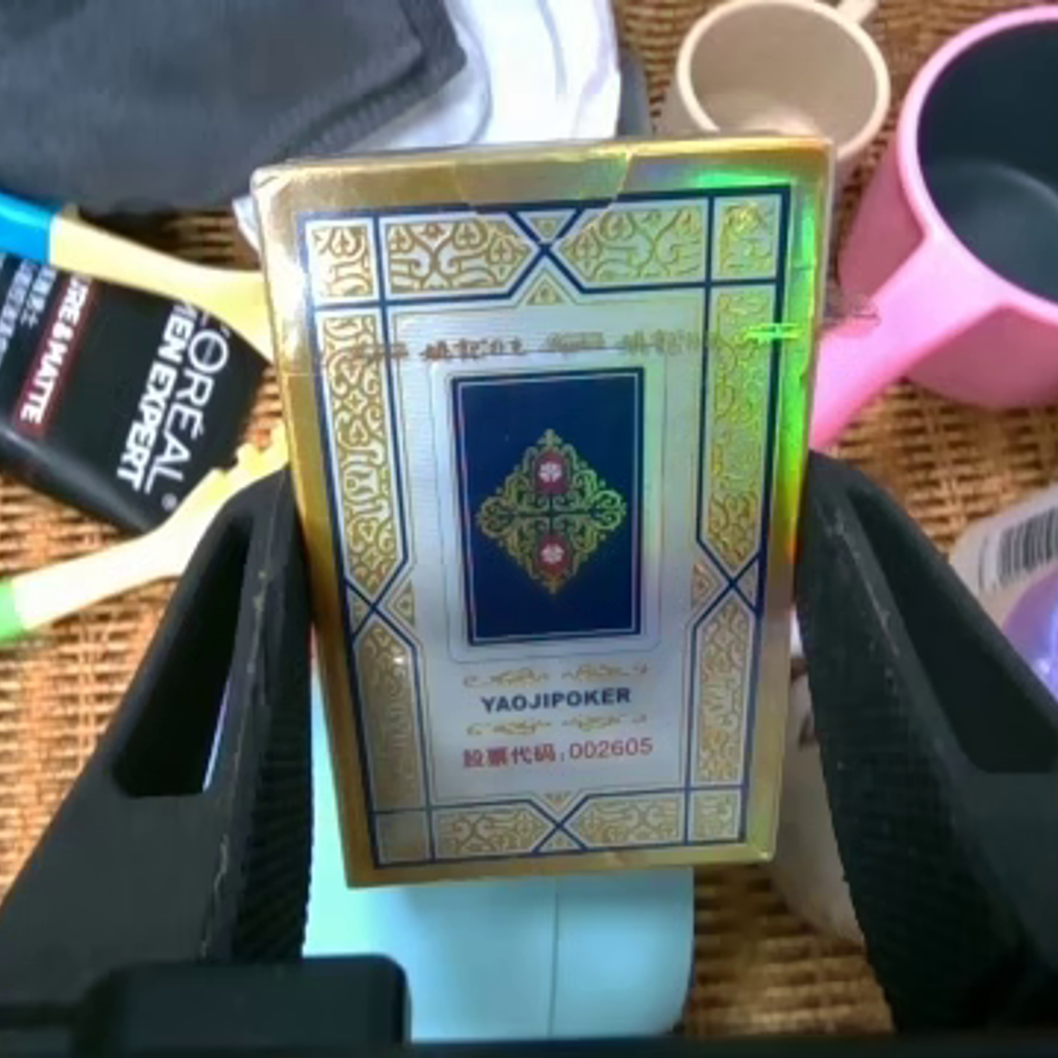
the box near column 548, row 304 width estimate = 0.056 metres
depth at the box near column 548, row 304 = 0.098 metres
